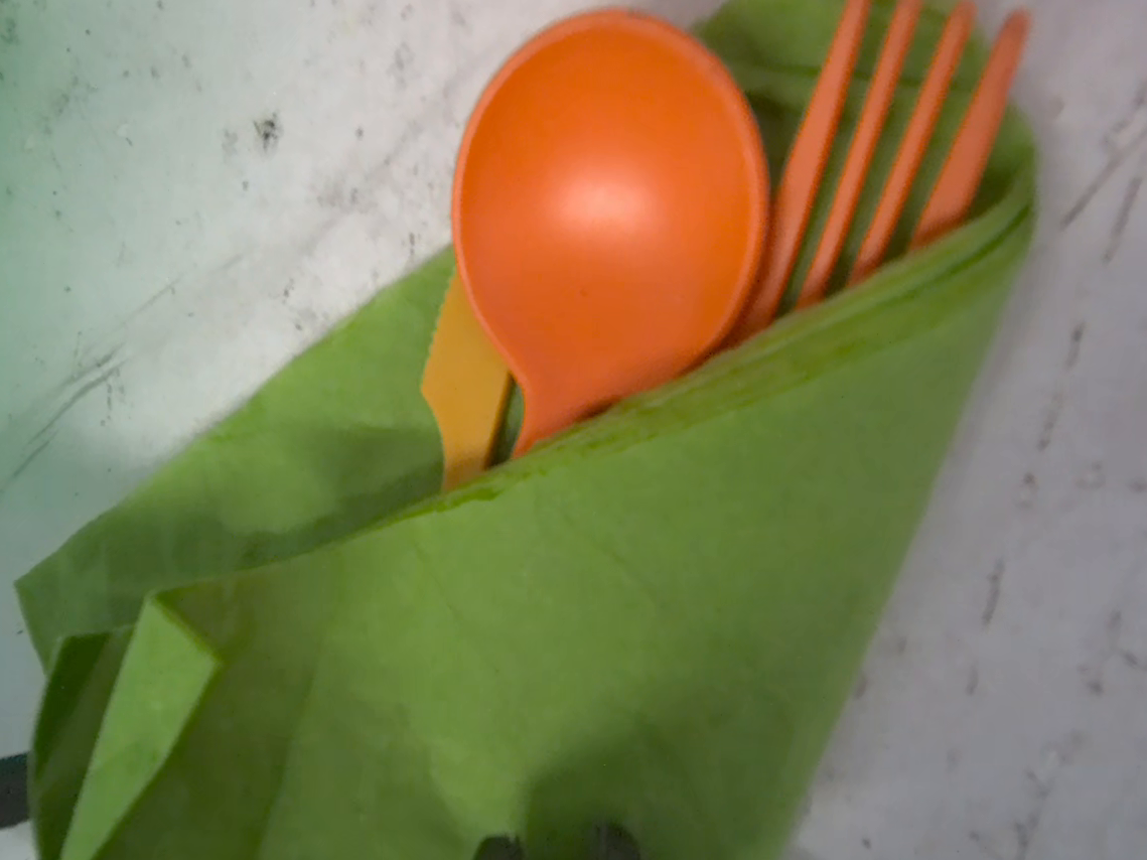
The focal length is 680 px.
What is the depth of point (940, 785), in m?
0.085
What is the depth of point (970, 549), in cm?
8.2
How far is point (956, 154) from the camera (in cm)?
7.2
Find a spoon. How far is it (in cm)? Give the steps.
Location: (608, 209)
Endpoints: (458, 264), (765, 165)
Apparent span = √((765 - 458)² + (264 - 165)²) = 323 px
True span ≈ 4.0 cm
Distance = focal length × true span / apparent span = 680 × 4.0 / 323 = 8.4 cm
